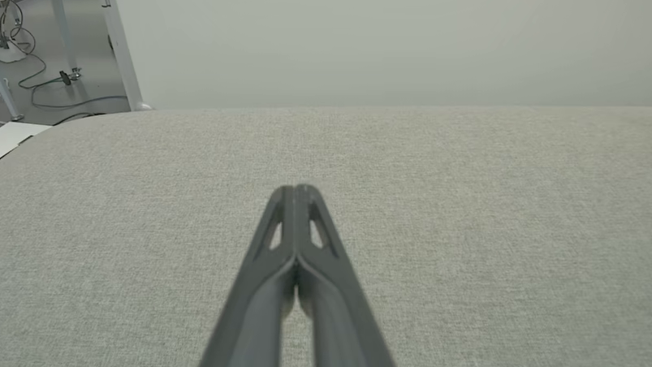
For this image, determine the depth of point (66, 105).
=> I'd estimate 127.6 cm.
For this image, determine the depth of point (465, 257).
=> I'd estimate 27.7 cm.
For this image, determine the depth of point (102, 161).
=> I'd estimate 37.0 cm.
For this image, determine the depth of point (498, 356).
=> I'd estimate 22.8 cm.
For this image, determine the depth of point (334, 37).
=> I'd estimate 64.2 cm.
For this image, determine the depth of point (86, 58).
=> I'd estimate 160.6 cm.
